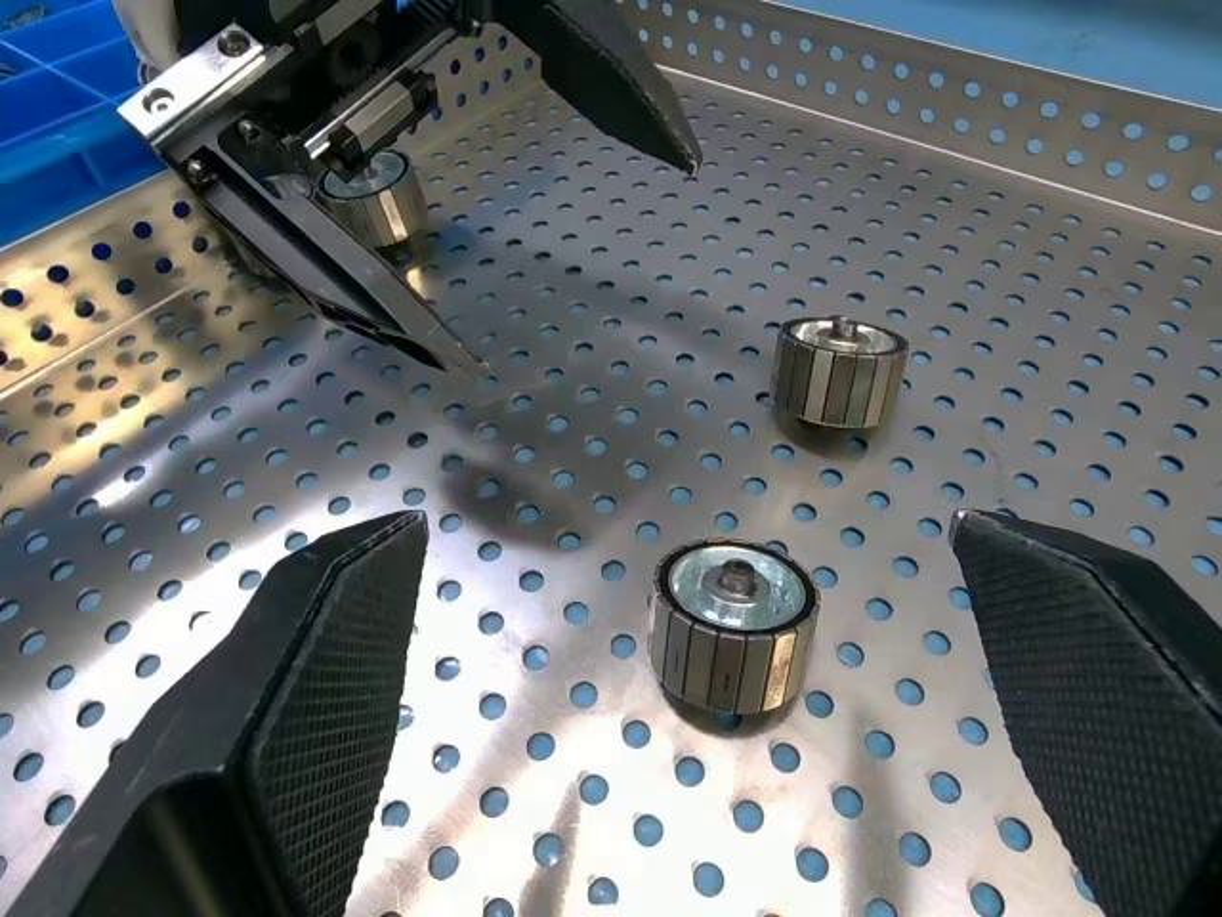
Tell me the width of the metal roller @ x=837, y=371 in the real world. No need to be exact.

The metal roller @ x=837, y=371: about 3 centimeters.

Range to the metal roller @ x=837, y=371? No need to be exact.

20 centimeters or so.

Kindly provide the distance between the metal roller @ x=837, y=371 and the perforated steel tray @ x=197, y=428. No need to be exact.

About 19 centimeters, straight-line.

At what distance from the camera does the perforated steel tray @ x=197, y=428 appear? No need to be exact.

The perforated steel tray @ x=197, y=428 sits about 24 centimeters away.

